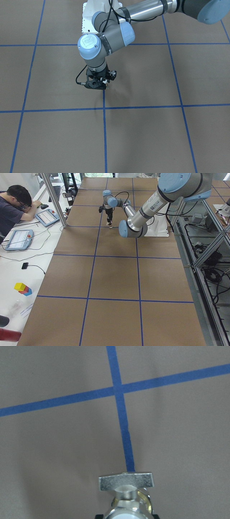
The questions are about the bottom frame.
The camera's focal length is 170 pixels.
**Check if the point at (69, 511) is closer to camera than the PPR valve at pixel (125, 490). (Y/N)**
N.

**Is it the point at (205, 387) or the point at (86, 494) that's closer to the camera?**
The point at (205, 387), it seems.

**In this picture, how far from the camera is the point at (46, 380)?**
It's 20.1 centimeters away.

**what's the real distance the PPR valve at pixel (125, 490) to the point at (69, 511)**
Around 11.1 centimeters.

